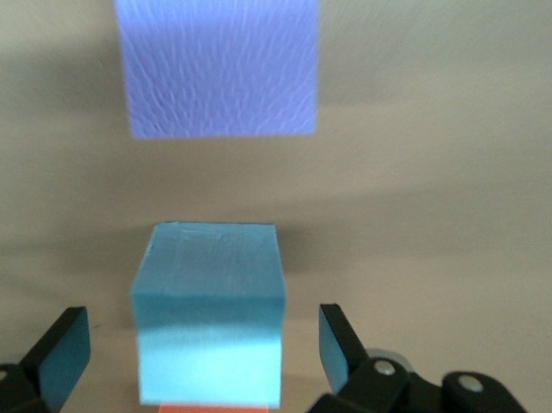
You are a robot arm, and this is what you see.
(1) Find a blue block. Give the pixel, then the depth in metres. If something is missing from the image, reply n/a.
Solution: (209, 322), 0.145 meters
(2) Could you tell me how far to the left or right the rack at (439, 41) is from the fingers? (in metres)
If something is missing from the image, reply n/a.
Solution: n/a
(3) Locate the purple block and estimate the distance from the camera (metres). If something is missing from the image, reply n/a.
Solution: (215, 28), 0.110 meters
